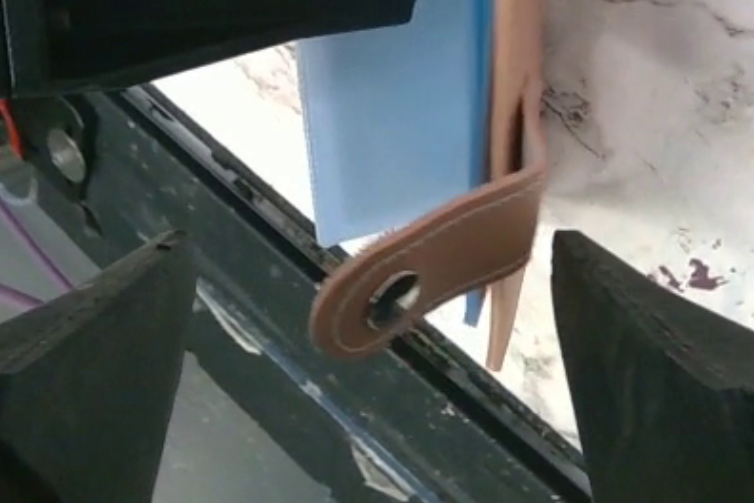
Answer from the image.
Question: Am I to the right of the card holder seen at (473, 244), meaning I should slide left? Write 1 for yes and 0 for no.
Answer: 0

